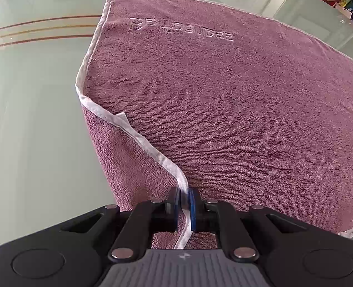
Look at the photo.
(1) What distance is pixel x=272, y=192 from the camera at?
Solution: ~0.185 m
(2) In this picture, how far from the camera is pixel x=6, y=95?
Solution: ~0.168 m
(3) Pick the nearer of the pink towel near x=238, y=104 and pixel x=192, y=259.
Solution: Pixel x=192, y=259
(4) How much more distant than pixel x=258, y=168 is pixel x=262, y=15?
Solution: ~0.096 m
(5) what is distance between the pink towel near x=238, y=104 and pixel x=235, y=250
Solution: ~0.172 m
